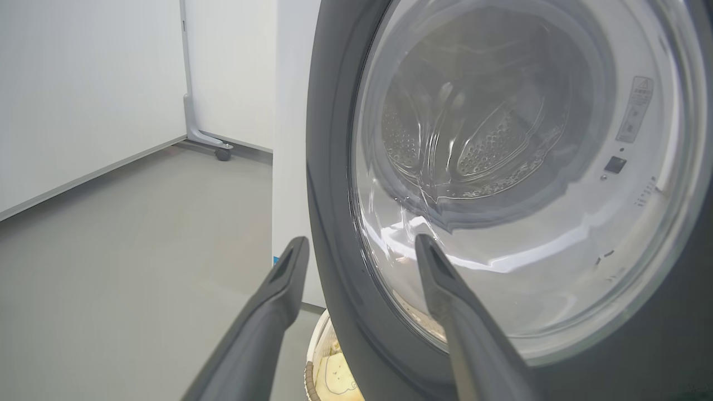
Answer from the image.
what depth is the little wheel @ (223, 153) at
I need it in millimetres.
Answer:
About 1095 mm
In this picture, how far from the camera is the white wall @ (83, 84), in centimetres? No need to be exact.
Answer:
About 68 cm
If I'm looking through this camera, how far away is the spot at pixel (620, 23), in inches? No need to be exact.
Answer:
About 10 in
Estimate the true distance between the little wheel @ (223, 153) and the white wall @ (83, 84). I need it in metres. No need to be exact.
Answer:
About 0.47 m
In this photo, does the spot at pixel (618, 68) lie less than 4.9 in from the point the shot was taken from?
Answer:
No
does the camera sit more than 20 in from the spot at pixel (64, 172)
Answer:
Yes
